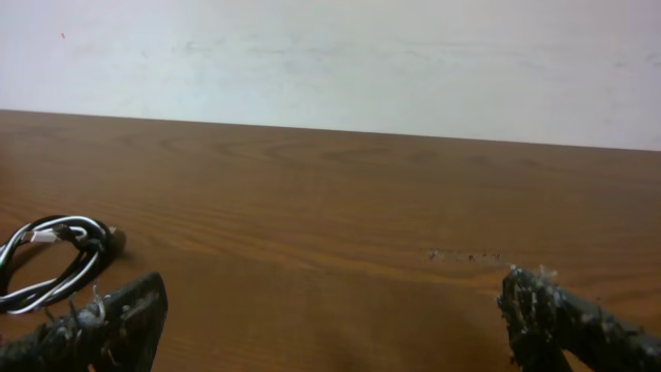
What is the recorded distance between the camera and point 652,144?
50.7 cm

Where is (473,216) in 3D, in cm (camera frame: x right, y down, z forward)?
(17.0, 3.7, 38.9)

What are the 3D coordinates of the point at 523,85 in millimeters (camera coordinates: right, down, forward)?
(297, -150, 504)

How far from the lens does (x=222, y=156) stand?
539 mm

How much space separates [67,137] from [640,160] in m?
0.96

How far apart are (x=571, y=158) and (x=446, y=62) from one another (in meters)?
0.23

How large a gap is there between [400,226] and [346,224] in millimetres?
60

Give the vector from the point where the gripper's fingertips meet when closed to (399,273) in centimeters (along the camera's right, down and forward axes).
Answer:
(6.9, 5.0, 22.5)

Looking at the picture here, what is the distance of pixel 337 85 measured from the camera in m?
0.57

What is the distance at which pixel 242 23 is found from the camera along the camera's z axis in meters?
0.55

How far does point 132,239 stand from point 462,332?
34.9cm

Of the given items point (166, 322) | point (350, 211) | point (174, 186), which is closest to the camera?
point (166, 322)

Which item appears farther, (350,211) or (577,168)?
(577,168)

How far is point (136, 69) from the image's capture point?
0.64 metres

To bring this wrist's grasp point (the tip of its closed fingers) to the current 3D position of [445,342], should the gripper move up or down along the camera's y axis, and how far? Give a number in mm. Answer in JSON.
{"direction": "down", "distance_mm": 88}

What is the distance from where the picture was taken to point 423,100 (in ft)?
1.80

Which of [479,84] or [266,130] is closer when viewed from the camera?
[479,84]

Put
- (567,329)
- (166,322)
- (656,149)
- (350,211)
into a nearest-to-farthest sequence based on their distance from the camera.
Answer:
(567,329)
(166,322)
(350,211)
(656,149)

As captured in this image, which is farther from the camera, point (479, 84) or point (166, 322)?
point (479, 84)

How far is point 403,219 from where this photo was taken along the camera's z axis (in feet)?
1.27

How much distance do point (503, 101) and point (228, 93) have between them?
1.547 feet

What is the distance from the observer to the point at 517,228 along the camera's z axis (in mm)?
367

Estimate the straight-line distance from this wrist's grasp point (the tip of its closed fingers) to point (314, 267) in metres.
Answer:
0.24

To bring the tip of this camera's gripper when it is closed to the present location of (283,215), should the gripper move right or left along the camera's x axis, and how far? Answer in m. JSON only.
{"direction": "left", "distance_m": 0.053}

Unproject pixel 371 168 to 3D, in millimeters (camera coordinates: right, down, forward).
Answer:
(64, -23, 488)

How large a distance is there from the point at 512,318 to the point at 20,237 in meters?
0.45

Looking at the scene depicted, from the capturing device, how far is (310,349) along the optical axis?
258mm
